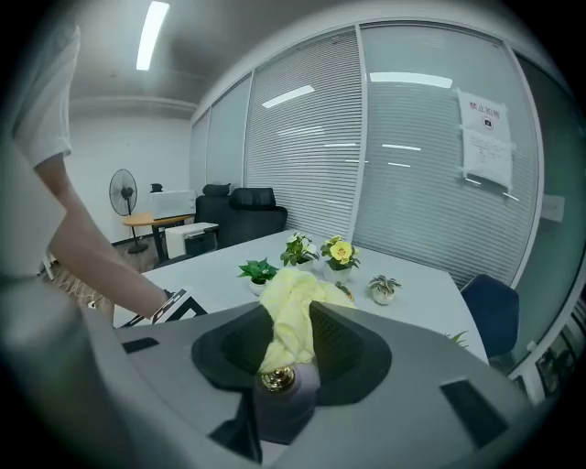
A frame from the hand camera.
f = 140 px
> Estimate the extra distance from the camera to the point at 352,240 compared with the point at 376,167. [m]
0.169 m.
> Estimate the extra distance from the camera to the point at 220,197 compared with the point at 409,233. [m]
0.726 m.
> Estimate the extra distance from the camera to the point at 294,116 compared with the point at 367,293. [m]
0.459 m.
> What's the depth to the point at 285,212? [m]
0.995 m.
